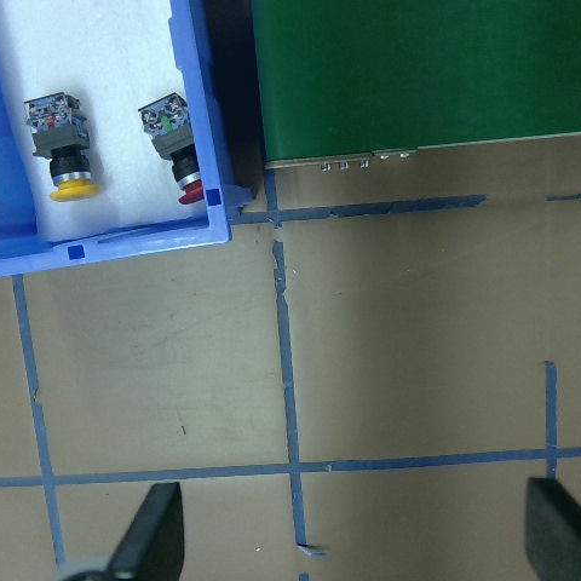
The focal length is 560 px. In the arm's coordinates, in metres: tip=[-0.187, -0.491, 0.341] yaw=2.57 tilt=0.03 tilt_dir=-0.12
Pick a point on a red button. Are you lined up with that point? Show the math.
Red button: pixel (176, 145)
Where the gripper would land: (333, 307)
Offset right in the picture ≈ -0.119 m
Offset up in the picture ≈ 0.136 m
Picture right, in the arm's axes = (cos(yaw), sin(yaw)) = (cos(2.57), sin(2.57)) = (-0.841, 0.541)
Picture up, in the arm's axes = (-sin(yaw), cos(yaw)) = (-0.541, -0.841)
Move = offset right × picture right + offset up × picture up = -0.119 × (-0.841, 0.541) + 0.136 × (-0.541, -0.841) = (0.027, -0.179) m
Goal = tip + move = (-0.187, -0.491) + (0.027, -0.179) = (-0.160, -0.670) m
Distance to move = √(0.027² + (-0.179)²) = 0.181 m
Lined up (within 0.02 m)? 0.181 ≥ 0.02, so no
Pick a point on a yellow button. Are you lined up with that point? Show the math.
Yellow button: pixel (58, 145)
Where the gripper would land: (333, 307)
Offset right in the picture ≈ -0.211 m
Offset up in the picture ≈ 0.139 m
Picture right, in the arm's axes = (cos(yaw), sin(yaw)) = (cos(2.57), sin(2.57)) = (-0.841, 0.541)
Picture up, in the arm's axes = (-sin(yaw), cos(yaw)) = (-0.541, -0.841)
Move = offset right × picture right + offset up × picture up = -0.211 × (-0.841, 0.541) + 0.139 × (-0.541, -0.841) = (0.102, -0.231) m
Goal = tip + move = (-0.187, -0.491) + (0.102, -0.231) = (-0.085, -0.722) m
Distance to move = √(0.102² + (-0.231)²) = 0.253 m
Lined up (within 0.02 m)? 0.253 ≥ 0.02, so no
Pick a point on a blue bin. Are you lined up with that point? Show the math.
Blue bin: pixel (74, 252)
Where the gripper would land: (333, 307)
Offset right in the picture ≈ -0.171 m
Offset up in the picture ≈ 0.060 m
Picture right, in the arm's axes = (cos(yaw), sin(yaw)) = (cos(2.57), sin(2.57)) = (-0.841, 0.541)
Picture up, in the arm's axes = (-sin(yaw), cos(yaw)) = (-0.541, -0.841)
Move = offset right × picture right + offset up × picture up = -0.171 × (-0.841, 0.541) + 0.060 × (-0.541, -0.841) = (0.111, -0.143) m
Goal = tip + move = (-0.187, -0.491) + (0.111, -0.143) = (-0.076, -0.634) m
Distance to move = √(0.111² + (-0.143)²) = 0.181 m
Lined up (within 0.02 m)? 0.181 ≥ 0.02, so no
